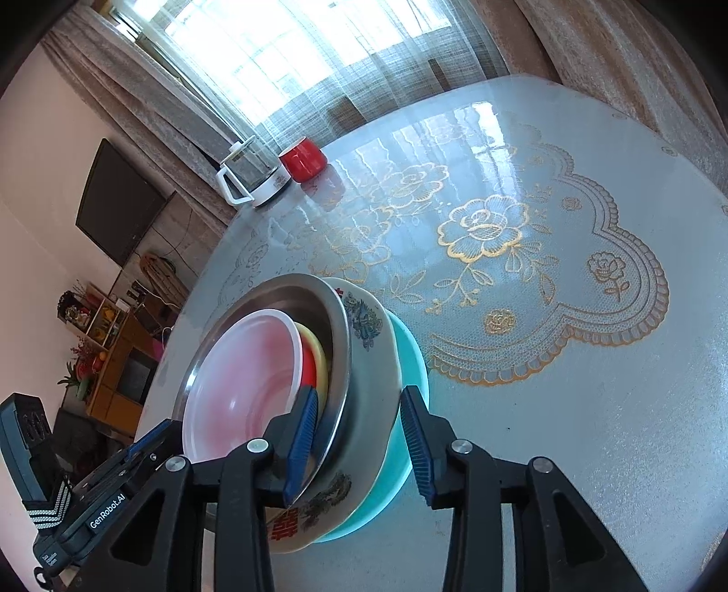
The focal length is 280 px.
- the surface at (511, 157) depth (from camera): 10.1 inches
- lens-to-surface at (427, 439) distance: 3.3 inches
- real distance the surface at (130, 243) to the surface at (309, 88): 62.6 inches
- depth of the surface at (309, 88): 30.3 inches
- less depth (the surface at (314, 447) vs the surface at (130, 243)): The surface at (314, 447)
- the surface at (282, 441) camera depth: 3.3 inches
